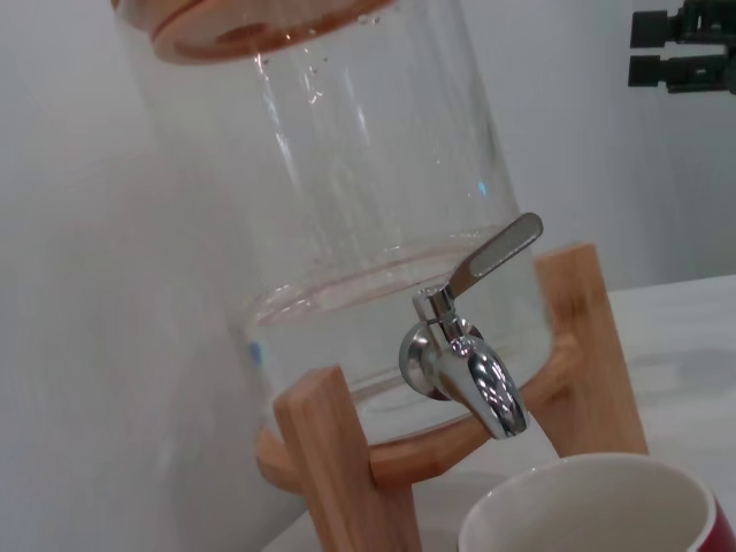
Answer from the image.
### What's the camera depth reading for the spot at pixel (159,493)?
~41.0 centimeters

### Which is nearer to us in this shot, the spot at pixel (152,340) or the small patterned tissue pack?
I can't find the small patterned tissue pack in this picture.

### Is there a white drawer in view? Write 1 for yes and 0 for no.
0

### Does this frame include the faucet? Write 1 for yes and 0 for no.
1

